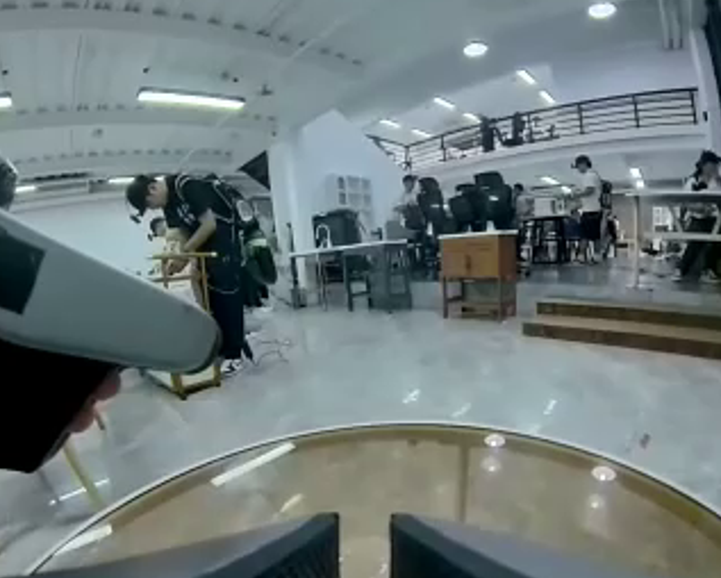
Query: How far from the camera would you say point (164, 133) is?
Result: roughly 4432 mm
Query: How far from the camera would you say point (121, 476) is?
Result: roughly 990 mm
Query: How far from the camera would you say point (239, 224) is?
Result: roughly 2085 mm
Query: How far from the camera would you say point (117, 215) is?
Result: roughly 4652 mm
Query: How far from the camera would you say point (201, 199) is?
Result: roughly 1946 mm
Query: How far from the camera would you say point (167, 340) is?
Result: roughly 100 mm
